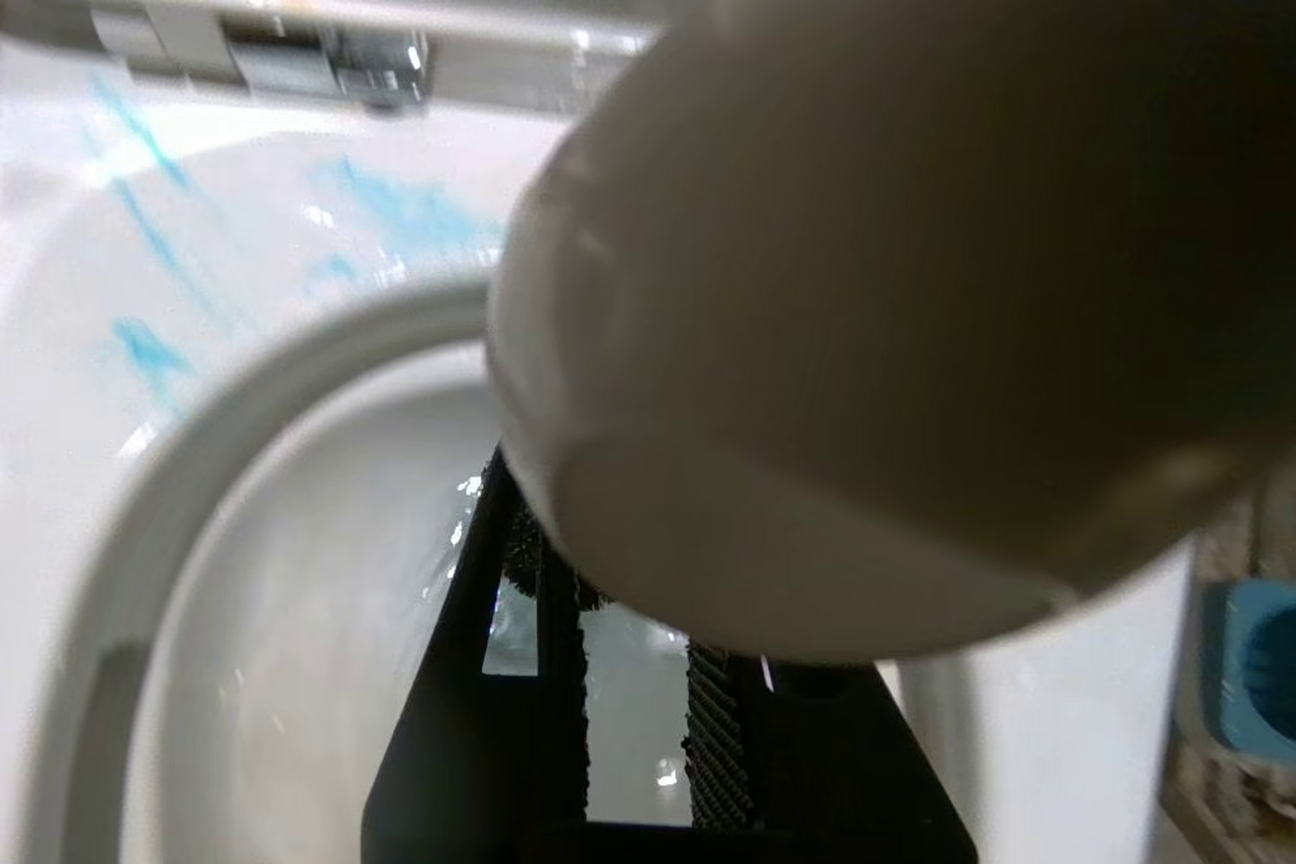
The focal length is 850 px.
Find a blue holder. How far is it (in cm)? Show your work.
Location: (1291, 638)
Edges: (1290, 584), (1290, 762)
Size in pixels = 762 - 584 = 178 px
Actual size ≈ 10.1 cm
Depth = focal length * actual size / size in pixels = 850 * 10.1 / 178 = 48.2 cm
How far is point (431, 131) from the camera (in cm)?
26.7
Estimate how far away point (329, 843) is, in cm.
37.1
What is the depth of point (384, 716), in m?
0.393
